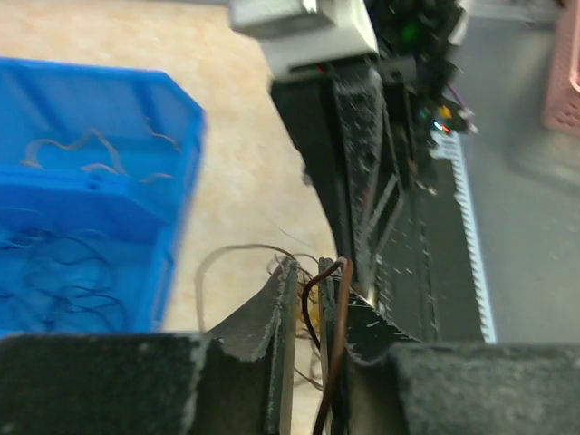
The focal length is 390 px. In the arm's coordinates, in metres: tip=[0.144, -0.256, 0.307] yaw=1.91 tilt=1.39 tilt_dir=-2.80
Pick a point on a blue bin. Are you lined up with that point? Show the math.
Blue bin: pixel (91, 178)
Going straight down, the gripper lands at: (312, 377)
Error right in the picture ≈ -0.209 m
Error up in the picture ≈ 0.160 m
Picture right, in the arm's axes = (cos(yaw), sin(yaw)) = (cos(1.91), sin(1.91)) = (-0.333, 0.943)
Picture up, in the arm's axes = (-sin(yaw), cos(yaw)) = (-0.943, -0.333)
Move = error right × picture right + error up × picture up = -0.209 × (-0.333, 0.943) + 0.160 × (-0.943, -0.333) = (-0.081, -0.250) m
New position = tip + move = (0.144, -0.256) + (-0.081, -0.250) = (0.063, -0.506) m
Length of the move = √((-0.081)² + (-0.250)²) = 0.263 m
Lined up (within 0.02 m)? 0.263 ≥ 0.02, so no
